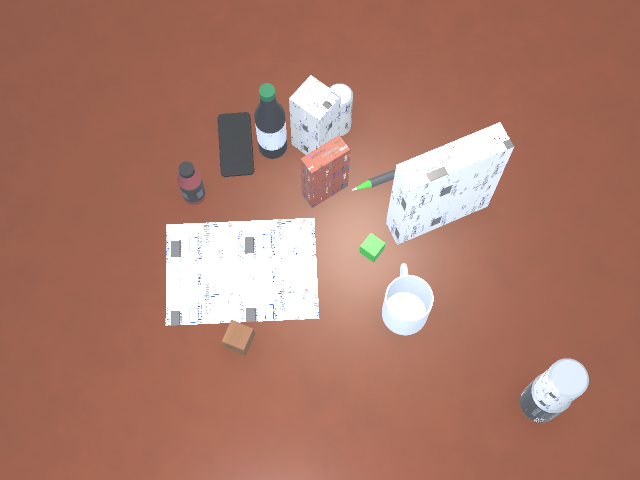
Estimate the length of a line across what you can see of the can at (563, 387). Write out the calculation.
Physical size ≈ 6.3 cm
Endpoints: (547, 369), (574, 399)
Size in pixels = √((574 - 547)² + (399 - 369)²) = 40 px
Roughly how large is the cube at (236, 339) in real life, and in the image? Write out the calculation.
Physical size ≈ 5.2 cm
Endpoints: (232, 350), (243, 325)
Size in pixels = √((243 - 232)² + (350 - 325)²) = 27 px
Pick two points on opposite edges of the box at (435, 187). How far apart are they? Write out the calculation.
Physical size ≈ 24.7 cm
Endpoints: (388, 208), (509, 157)
Size in pixels = √((509 - 388)² + (208 - 157)²) = 131 px
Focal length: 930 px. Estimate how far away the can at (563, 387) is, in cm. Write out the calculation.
Depth = focal length · physical size / size in pixels = 930 · 6.3 / 40 = 146.5 cm
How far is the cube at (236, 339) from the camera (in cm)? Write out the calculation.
Depth = focal length · physical size / size in pixels = 930 · 5.2 / 27 = 179.1 cm
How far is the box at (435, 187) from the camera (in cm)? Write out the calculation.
Depth = focal length · physical size / size in pixels = 930 · 24.7 / 131 = 175.4 cm
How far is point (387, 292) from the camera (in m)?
1.72
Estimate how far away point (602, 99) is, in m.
1.97
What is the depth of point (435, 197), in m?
1.69
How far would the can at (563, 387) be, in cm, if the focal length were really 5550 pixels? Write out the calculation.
Depth = focal length · physical size / size in pixels = 5550 · 6.3 / 40 = 874.1 cm
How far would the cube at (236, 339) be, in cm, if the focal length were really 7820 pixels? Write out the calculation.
Depth = focal length · physical size / size in pixels = 7820 · 5.2 / 27 = 1506.1 cm
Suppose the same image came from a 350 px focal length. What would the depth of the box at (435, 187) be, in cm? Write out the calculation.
Depth = focal length · physical size / size in pixels = 350 · 24.7 / 131 = 66.0 cm
